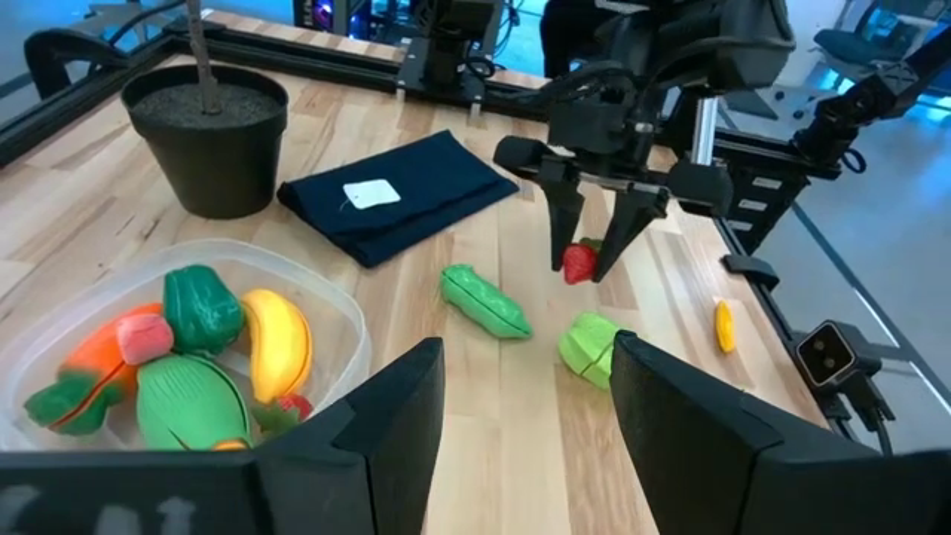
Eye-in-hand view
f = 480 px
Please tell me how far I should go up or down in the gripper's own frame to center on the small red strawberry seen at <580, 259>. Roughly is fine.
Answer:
Move 0.07 metres down.
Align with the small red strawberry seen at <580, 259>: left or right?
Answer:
Right.
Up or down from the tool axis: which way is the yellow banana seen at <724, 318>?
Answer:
Shift down.
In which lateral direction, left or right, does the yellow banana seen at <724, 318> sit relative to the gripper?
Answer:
The answer is right.
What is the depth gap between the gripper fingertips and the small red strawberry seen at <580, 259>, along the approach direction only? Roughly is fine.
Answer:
Roughly 0.27 metres ahead of the tips.
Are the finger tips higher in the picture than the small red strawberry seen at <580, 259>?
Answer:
No.
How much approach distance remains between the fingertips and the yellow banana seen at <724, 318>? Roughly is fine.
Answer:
Something like 0.31 metres.
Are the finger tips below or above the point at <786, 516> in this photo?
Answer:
In the photo, the finger tips are above the point at <786, 516>.
